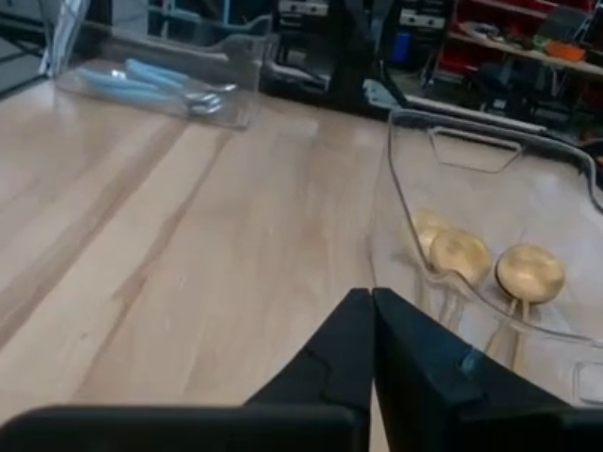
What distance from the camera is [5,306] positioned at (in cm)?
26.9

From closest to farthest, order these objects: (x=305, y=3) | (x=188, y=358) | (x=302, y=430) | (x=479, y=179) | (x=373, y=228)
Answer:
(x=302, y=430)
(x=188, y=358)
(x=373, y=228)
(x=305, y=3)
(x=479, y=179)

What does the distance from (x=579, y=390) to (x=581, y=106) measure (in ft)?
10.896

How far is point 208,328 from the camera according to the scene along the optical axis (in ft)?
0.931

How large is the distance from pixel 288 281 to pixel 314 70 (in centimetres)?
50.2

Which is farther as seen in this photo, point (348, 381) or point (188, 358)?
point (188, 358)

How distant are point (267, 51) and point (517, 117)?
2617mm

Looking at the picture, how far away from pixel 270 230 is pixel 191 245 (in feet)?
0.215

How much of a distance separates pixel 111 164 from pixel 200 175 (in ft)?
0.251

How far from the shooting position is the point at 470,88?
3032mm

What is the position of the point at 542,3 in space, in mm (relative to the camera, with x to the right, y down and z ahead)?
(1701, -1567, 3286)

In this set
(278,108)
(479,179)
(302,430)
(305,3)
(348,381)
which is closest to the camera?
(302,430)

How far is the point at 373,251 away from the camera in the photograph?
387mm

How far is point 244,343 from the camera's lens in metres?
0.279

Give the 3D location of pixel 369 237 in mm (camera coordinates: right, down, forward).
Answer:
(58, 10, 404)

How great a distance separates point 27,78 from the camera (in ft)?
1.836

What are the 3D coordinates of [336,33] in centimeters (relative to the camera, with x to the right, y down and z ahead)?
(3.7, -20.2, 50.2)

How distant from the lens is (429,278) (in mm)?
370

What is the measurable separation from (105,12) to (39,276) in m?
0.469

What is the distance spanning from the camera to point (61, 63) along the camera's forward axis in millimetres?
593

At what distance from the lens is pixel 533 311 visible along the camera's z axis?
1.174ft

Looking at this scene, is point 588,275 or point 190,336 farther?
point 588,275

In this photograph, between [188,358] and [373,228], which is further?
[373,228]
